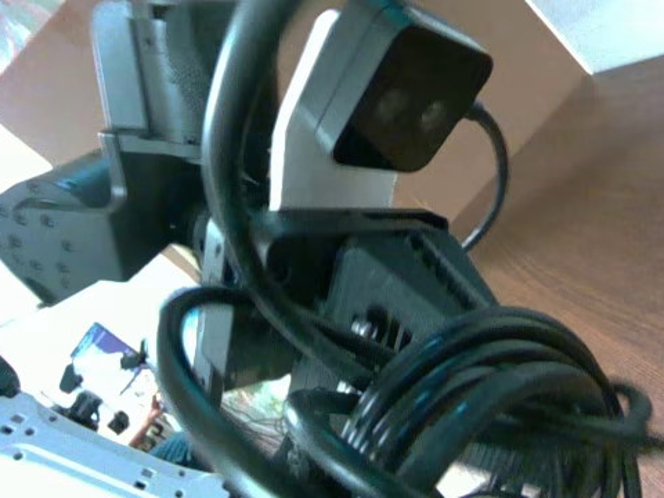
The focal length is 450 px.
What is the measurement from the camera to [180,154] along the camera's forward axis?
7.45 inches

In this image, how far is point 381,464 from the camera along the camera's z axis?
6.5cm

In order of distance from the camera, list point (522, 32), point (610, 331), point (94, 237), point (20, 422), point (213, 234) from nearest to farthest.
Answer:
point (213, 234)
point (94, 237)
point (20, 422)
point (610, 331)
point (522, 32)

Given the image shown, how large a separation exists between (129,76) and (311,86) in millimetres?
99

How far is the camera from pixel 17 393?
14.47 inches

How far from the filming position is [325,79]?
0.406 feet

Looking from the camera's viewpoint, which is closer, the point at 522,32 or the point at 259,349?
the point at 259,349

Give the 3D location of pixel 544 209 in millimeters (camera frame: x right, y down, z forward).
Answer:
(309, -57, 637)

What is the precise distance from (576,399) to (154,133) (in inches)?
7.11

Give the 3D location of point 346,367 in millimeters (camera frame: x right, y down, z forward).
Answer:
(4, 34, 129)

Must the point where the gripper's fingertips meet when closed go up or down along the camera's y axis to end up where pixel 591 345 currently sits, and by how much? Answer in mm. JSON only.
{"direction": "down", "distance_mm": 55}

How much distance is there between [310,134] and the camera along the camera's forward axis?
0.137 meters

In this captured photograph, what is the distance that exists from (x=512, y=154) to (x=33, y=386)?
225.4 cm

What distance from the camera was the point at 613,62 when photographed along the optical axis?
2.520 ft

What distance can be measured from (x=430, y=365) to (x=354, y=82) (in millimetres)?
75

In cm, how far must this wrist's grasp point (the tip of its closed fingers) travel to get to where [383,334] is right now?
3.6

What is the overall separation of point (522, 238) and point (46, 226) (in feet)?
1.921

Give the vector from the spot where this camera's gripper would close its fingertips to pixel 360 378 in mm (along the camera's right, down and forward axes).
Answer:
(4, 2, 33)

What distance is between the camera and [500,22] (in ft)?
2.680

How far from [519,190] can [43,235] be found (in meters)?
0.714

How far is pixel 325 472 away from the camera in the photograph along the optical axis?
62mm

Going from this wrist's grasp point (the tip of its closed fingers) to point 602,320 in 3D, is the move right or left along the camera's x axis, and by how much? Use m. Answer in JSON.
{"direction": "right", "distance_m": 0.252}

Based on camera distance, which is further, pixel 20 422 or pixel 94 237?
pixel 20 422

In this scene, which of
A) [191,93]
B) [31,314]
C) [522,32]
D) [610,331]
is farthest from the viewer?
[522,32]

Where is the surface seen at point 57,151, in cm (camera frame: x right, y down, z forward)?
(-48.9, -17.4, 82.0)

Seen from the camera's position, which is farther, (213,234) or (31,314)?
(31,314)

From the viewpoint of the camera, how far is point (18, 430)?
34.2 cm
